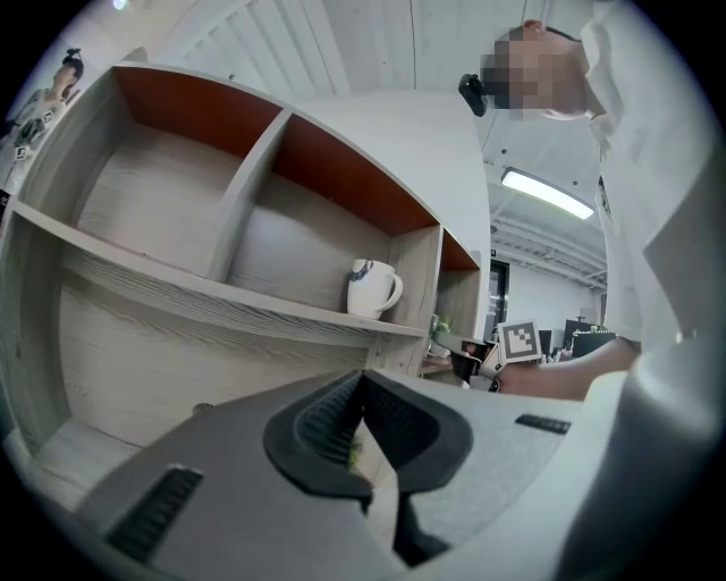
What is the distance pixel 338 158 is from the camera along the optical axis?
0.665 ft

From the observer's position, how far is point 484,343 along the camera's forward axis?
25.1cm

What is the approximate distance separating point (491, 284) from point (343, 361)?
375.6 centimetres

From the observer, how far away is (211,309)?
191 millimetres

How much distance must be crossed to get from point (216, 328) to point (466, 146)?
4.101ft

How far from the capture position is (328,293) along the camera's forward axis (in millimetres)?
312

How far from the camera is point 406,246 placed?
355 millimetres

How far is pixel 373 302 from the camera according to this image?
0.28 m

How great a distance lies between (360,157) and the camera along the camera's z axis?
196mm

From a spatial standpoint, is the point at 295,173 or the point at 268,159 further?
the point at 295,173

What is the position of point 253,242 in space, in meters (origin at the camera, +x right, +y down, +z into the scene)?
(-0.165, -0.066, 0.235)

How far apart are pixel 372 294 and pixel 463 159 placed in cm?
93.4

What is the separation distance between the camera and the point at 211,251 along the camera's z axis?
11.6 centimetres

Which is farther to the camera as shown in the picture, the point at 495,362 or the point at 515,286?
the point at 515,286

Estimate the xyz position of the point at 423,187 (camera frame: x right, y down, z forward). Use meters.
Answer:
(0.283, -0.441, 0.689)

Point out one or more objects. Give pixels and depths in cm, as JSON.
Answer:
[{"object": "white mug", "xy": [371, 288], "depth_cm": 27.4}]

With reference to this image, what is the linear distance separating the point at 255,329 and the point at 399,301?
258mm

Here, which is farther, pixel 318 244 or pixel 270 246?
pixel 318 244
